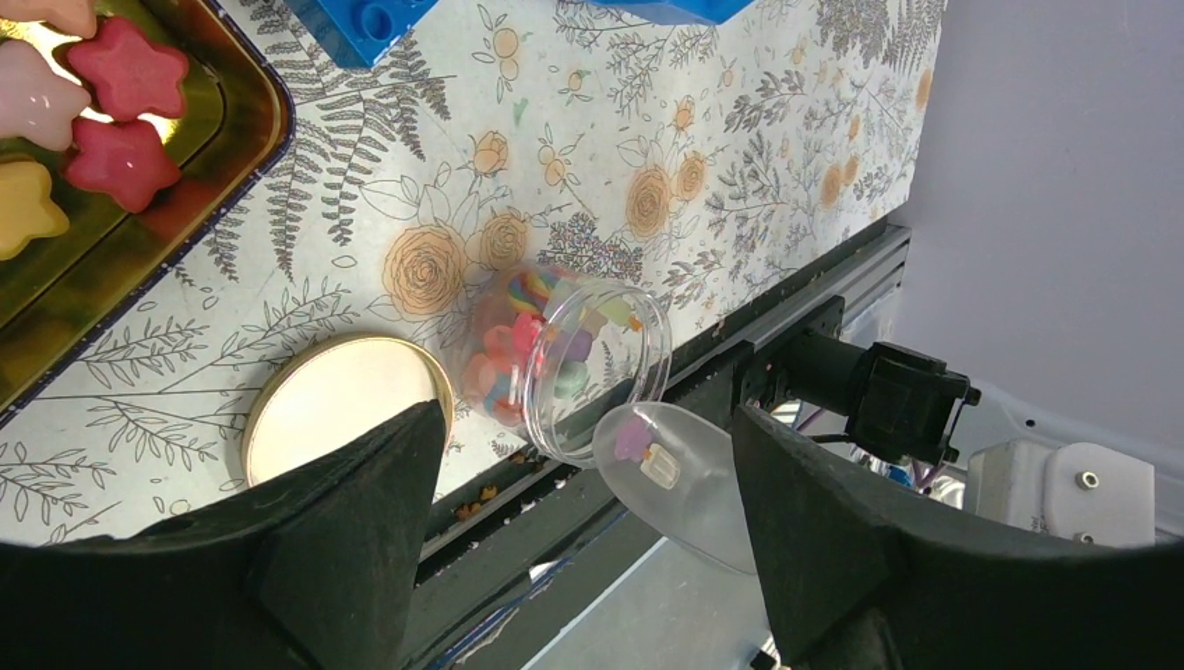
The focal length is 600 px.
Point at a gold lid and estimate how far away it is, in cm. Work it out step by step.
Position in the image: (359, 377)
Endpoints: (246, 424), (443, 372)
Apparent span = √((443 - 246)² + (424 - 372)²) = 204 px
True span ≈ 7.9 cm
Distance from the camera = focal length · true span / apparent span = 600 · 7.9 / 204 = 23.2 cm
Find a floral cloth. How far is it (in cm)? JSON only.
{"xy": [668, 157], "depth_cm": 34.5}
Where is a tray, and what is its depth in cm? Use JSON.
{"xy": [80, 272], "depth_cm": 15.6}
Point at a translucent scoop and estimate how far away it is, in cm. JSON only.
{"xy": [659, 450], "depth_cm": 25.6}
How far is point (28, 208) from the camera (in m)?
0.140
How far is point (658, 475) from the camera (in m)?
0.255
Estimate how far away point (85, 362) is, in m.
0.173
